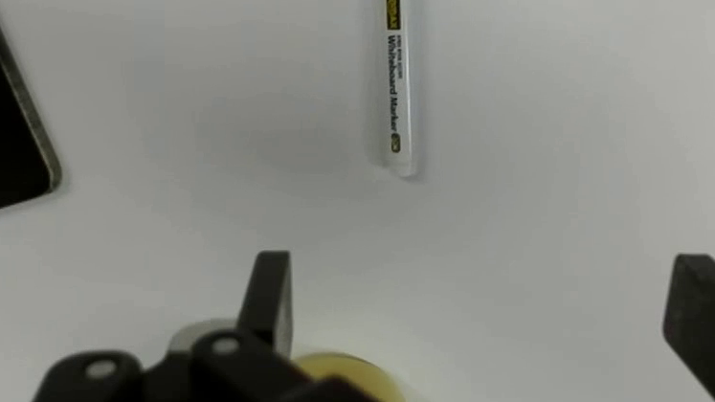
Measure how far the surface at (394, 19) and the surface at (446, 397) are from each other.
21.0 cm.

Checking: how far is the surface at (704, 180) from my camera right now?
35.9 cm.

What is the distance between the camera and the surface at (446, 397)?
39.3 cm.

